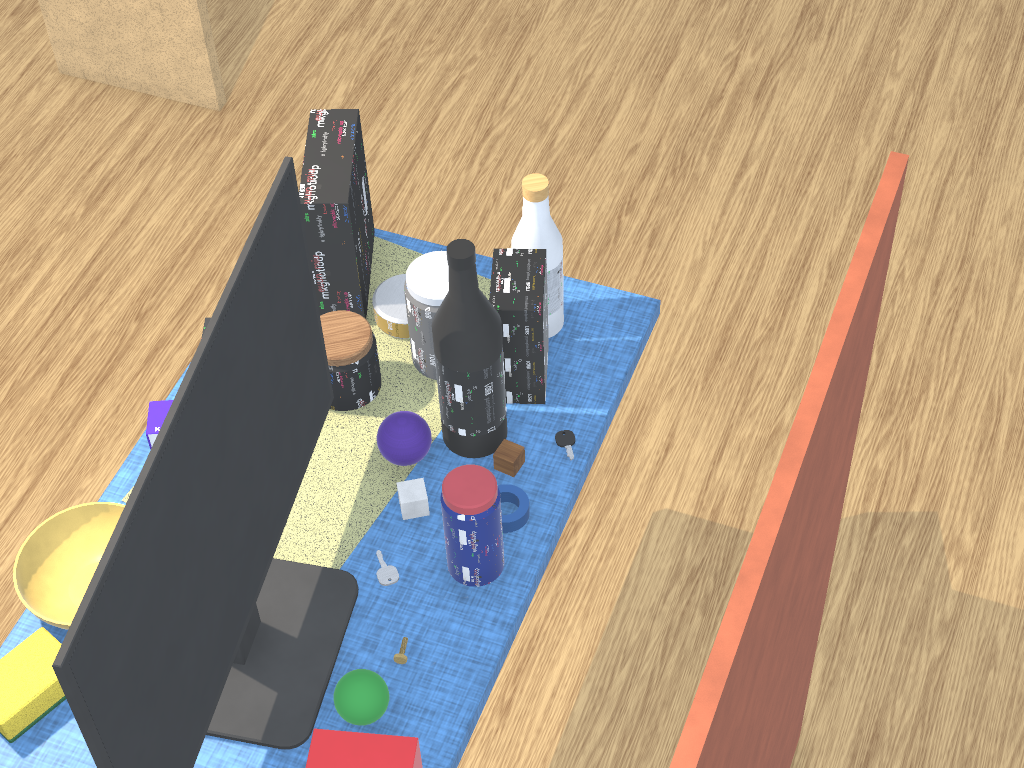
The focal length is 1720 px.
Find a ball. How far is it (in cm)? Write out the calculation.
Pixel: (404, 438)
Edge pixels: (377, 438), (431, 438)
Span in the image = 431 - 377 = 54 px
True span ≈ 6.1 cm
Depth = focal length × true span / span in the image = 1720 × 6.1 / 54 = 194.3 cm
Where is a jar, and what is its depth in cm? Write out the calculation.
Pixel: (472, 525)
Edge pixels: (443, 527), (501, 523)
Span in the image = √((501 - 443)² + (527 - 523)²) = 58 px
True span ≈ 6.0 cm
Depth = focal length × true span / span in the image = 1720 × 6.0 / 58 = 177.9 cm
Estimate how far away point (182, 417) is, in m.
1.486
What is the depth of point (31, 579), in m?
1.864
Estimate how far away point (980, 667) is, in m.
2.867
